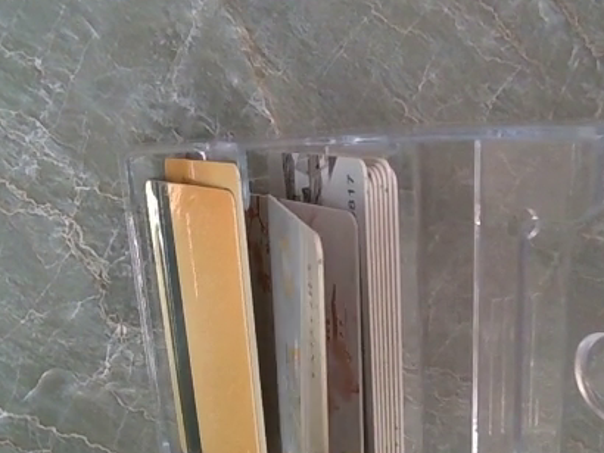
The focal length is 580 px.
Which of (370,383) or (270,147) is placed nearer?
(370,383)

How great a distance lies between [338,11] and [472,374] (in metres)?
0.126

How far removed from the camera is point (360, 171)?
0.331ft

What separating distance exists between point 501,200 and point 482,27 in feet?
0.177

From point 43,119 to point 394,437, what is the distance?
0.405 feet

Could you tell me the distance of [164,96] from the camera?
16.4 cm

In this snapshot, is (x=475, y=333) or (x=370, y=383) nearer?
(x=370, y=383)

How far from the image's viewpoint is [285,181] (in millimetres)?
129

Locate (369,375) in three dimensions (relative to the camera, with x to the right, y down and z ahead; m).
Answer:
(0.012, 0.028, 0.105)

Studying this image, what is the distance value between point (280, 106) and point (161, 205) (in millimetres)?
44

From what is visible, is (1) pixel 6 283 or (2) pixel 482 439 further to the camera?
(2) pixel 482 439

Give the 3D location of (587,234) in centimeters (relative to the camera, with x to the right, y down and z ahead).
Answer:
(9.8, 0.3, 19.4)

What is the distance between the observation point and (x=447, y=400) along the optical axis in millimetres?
195

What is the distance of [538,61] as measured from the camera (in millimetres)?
181

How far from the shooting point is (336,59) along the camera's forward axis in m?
0.171

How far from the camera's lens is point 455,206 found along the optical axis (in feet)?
0.603

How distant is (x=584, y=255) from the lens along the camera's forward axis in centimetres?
19.5

